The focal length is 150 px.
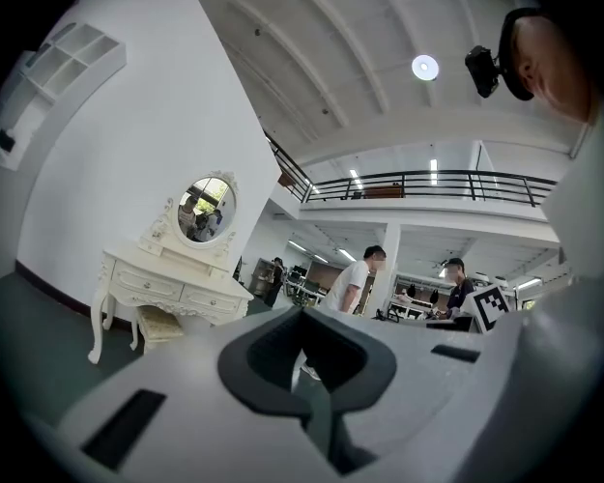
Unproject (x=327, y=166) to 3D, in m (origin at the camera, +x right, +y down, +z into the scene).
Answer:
(0.995, -2.961, 5.306)

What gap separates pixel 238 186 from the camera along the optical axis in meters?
1.22

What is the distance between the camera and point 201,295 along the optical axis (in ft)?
2.52

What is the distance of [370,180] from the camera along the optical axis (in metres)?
3.41

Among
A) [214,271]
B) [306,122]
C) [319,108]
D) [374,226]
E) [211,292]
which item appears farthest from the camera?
[306,122]

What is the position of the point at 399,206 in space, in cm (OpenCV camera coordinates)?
(179.8, -64.0, 234.6)

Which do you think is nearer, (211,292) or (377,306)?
(211,292)

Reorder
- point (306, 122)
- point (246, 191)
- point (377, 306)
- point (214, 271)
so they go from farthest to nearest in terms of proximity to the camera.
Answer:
point (306, 122), point (377, 306), point (246, 191), point (214, 271)

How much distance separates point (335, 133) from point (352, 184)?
8.101 ft

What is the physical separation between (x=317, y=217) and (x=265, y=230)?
6.431 ft

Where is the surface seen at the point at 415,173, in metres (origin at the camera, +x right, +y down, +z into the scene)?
(2.549, -1.518, 2.599)

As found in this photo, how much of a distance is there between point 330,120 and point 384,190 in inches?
123.70

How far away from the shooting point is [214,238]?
1168mm

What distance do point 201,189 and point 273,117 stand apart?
17.415 ft

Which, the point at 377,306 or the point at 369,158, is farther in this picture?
the point at 369,158

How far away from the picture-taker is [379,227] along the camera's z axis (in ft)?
8.90

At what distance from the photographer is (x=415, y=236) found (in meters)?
2.60

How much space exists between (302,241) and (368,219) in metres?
3.01

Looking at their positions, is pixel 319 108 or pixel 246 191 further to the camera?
pixel 319 108

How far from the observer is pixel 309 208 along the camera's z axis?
3.88 meters

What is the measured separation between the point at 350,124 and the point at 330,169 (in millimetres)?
1870

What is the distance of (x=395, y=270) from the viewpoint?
2.21m

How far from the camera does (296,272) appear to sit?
5.25 m
